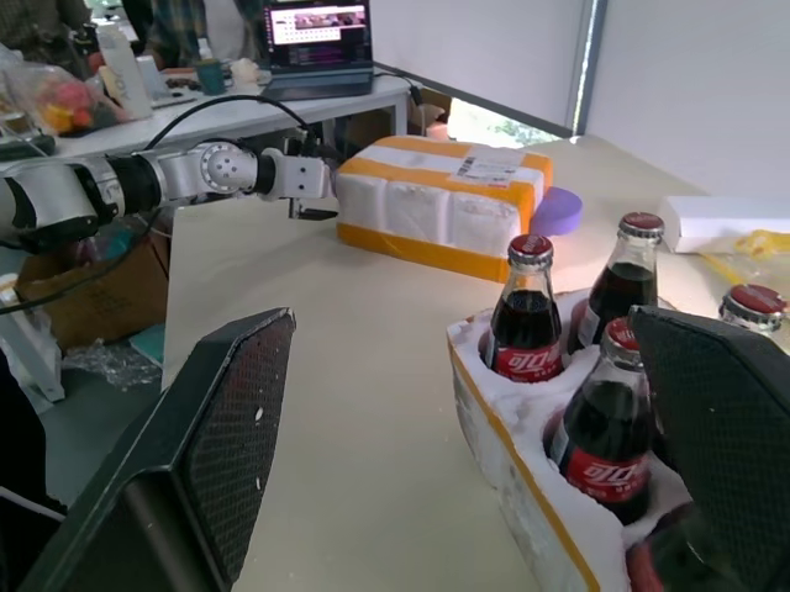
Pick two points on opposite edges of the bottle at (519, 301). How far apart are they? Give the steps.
True span ≈ 9.7 cm
Opposite edges: (517, 237), (522, 381)
Span in the image = √((522 − 517)² + (381 − 237)²) = 144 px
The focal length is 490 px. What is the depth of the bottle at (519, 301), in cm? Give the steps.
Depth = focal length × true span ÷ span in the image = 490 × 9.7 ÷ 144 = 33.0 cm
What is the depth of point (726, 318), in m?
0.252
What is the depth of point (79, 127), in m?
1.180
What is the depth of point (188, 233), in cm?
72.2
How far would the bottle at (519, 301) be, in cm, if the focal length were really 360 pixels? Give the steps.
Depth = focal length × true span ÷ span in the image = 360 × 9.7 ÷ 144 = 24.2 cm
